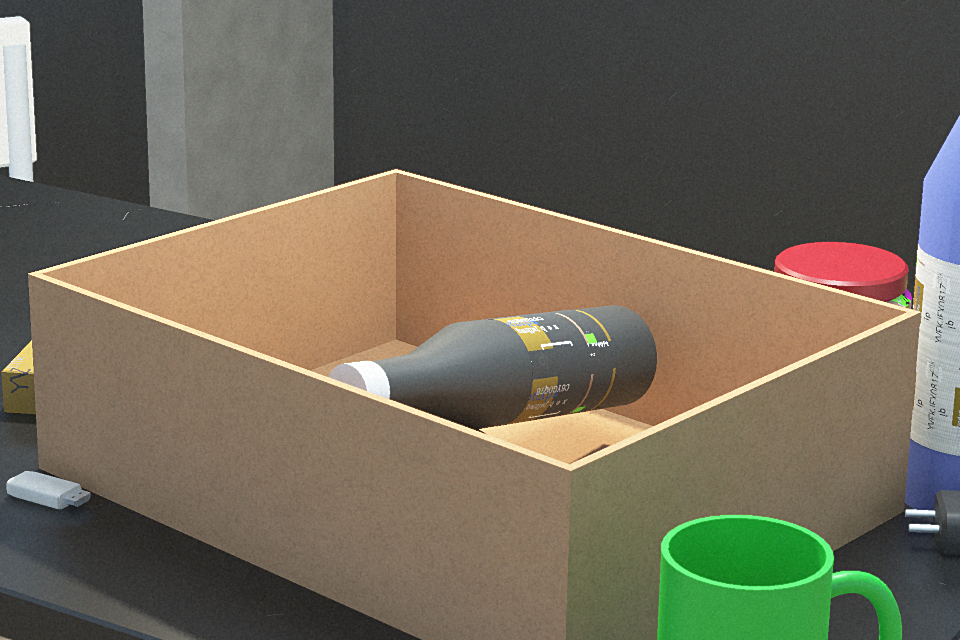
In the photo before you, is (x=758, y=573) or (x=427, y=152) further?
(x=427, y=152)

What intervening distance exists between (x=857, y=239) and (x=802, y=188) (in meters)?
0.139

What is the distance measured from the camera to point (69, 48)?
4.518 metres

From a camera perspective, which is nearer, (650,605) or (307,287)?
(650,605)

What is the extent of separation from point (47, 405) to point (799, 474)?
0.433 metres

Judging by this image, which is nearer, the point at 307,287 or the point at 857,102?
the point at 307,287

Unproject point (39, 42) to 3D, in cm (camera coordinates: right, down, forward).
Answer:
(-88.0, -55.4, 453.2)

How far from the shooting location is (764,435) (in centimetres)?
115.4

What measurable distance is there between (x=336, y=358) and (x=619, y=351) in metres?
0.253

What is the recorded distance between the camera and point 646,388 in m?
1.336

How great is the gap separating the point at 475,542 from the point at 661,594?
0.420 feet

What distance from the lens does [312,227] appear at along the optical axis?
4.732ft

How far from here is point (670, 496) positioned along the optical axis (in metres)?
1.102

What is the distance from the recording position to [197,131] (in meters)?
3.184

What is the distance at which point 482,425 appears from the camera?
124.0cm

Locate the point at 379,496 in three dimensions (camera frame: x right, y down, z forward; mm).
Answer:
(-50, 88, 1129)

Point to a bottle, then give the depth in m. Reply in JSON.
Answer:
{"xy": [518, 367], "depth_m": 1.237}

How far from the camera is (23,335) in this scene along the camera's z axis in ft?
5.035
